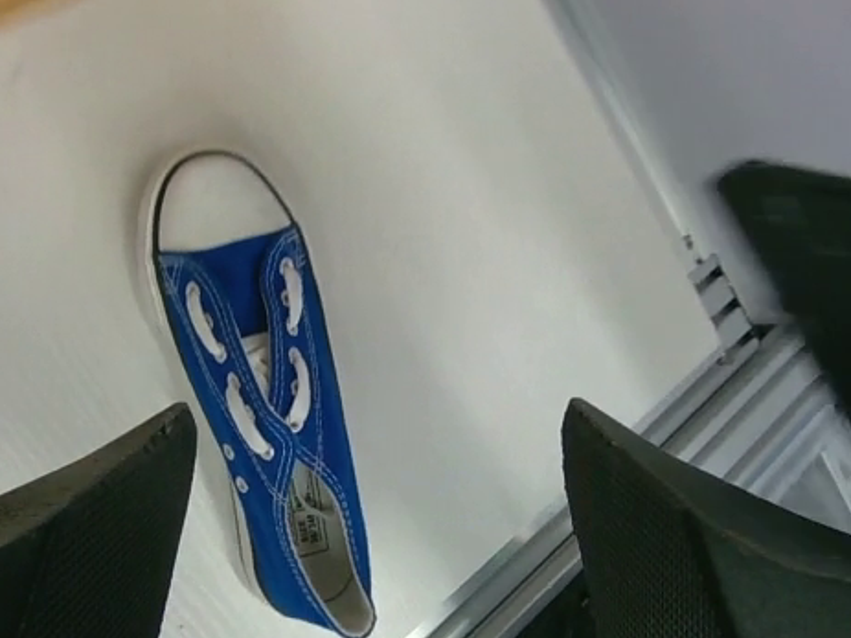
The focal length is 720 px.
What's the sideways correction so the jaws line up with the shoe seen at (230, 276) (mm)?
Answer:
Left: 73 mm.
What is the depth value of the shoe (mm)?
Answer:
Roughly 356 mm.
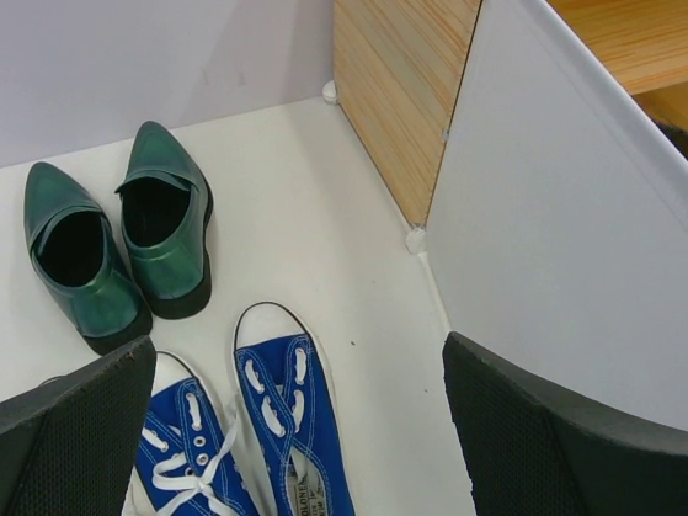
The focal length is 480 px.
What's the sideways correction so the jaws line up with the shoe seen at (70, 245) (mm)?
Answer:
Left: 247 mm.
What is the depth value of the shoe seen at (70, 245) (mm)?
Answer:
Roughly 518 mm.
